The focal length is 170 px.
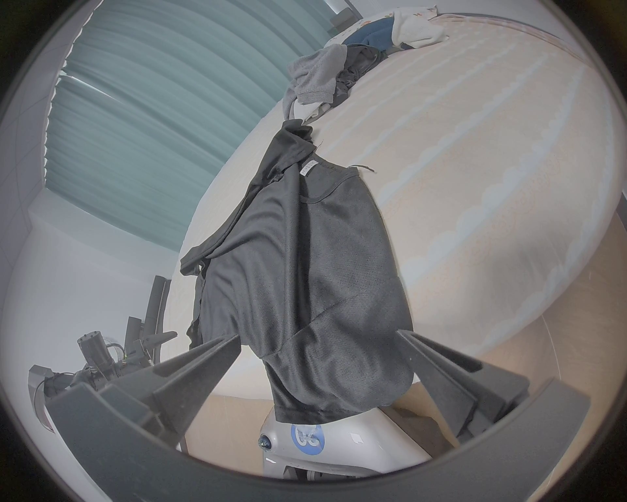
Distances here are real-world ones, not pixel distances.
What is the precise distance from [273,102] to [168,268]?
2.515 m

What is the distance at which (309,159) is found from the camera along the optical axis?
0.264 meters

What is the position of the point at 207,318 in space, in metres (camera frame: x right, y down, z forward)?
(-0.222, 0.142, 0.307)

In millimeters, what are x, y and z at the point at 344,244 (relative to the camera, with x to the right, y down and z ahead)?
(30, -6, 160)

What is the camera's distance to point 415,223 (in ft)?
0.407

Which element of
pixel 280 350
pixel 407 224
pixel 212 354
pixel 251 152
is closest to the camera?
pixel 212 354

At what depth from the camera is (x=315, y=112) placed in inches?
12.42

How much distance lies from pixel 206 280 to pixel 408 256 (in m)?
0.435

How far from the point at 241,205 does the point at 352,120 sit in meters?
0.293

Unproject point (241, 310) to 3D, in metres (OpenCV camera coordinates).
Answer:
(-0.103, 0.086, 0.226)

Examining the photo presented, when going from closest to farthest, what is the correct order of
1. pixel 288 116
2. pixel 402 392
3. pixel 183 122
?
pixel 402 392
pixel 288 116
pixel 183 122

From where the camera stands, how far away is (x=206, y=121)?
1.097 m

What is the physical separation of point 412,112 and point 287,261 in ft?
0.818

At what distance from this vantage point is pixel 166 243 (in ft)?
6.668

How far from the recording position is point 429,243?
0.112 meters

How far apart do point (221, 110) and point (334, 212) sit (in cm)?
166.7

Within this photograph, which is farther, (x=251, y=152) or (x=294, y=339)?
(x=251, y=152)

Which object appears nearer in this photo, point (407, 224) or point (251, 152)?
point (407, 224)

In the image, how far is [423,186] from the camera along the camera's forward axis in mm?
129

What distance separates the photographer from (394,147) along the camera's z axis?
0.539 feet

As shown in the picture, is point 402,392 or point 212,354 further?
point 402,392

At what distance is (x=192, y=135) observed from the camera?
114.7 cm

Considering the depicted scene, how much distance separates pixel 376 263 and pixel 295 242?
94 millimetres
